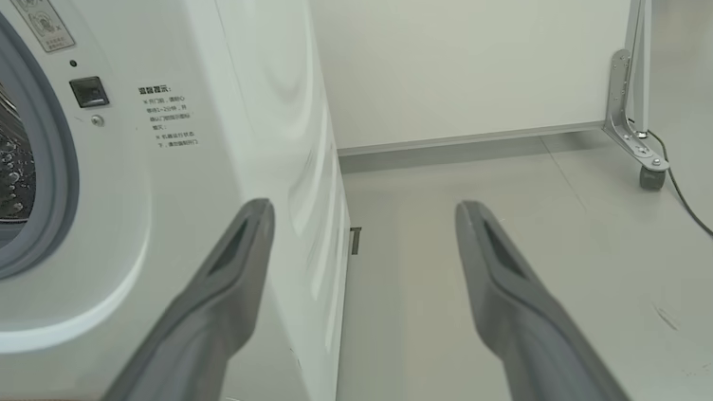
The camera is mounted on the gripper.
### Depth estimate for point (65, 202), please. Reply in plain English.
Point (65, 202) has a depth from the camera of 38.2 centimeters.

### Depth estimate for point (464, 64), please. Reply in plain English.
Point (464, 64) has a depth from the camera of 93.3 centimeters.

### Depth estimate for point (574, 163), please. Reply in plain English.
Point (574, 163) has a depth from the camera of 104.9 centimeters.

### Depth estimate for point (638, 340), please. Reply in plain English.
Point (638, 340) has a depth from the camera of 63.4 centimeters.

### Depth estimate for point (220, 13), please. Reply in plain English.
Point (220, 13) has a depth from the camera of 33.8 centimeters.

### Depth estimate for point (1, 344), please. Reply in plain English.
Point (1, 344) has a depth from the camera of 46.0 centimeters.

